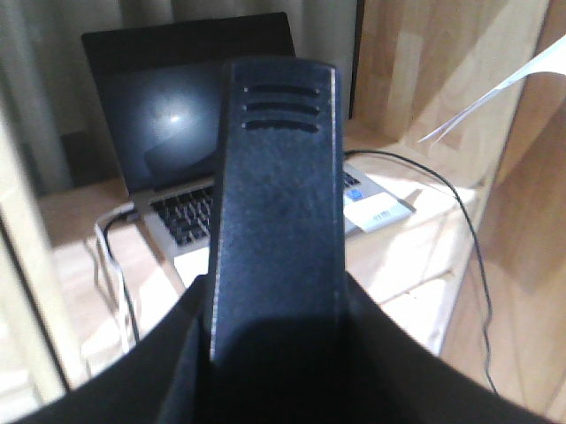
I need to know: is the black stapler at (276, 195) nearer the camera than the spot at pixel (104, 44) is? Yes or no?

yes

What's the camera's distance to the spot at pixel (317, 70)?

110 mm

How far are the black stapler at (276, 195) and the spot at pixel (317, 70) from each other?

34 mm

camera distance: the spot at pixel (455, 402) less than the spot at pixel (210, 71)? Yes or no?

yes

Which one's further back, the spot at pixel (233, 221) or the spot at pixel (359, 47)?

the spot at pixel (359, 47)

